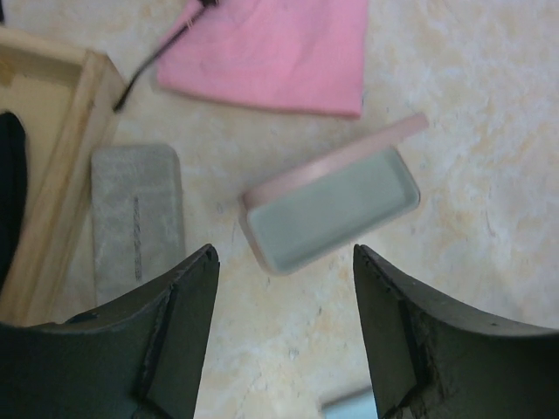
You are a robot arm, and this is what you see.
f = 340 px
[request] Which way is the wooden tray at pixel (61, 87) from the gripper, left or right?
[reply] Left.
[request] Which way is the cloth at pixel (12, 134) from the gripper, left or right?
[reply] Left.
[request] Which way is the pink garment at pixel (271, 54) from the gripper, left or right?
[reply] Left.
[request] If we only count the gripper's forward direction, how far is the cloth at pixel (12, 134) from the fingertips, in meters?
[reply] About 0.15 meters.
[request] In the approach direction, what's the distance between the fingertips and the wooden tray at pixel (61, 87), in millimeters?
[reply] About 197 millimeters.
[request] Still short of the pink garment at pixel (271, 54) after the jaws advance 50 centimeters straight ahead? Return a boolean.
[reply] False
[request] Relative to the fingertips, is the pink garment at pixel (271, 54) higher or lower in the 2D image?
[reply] Higher.
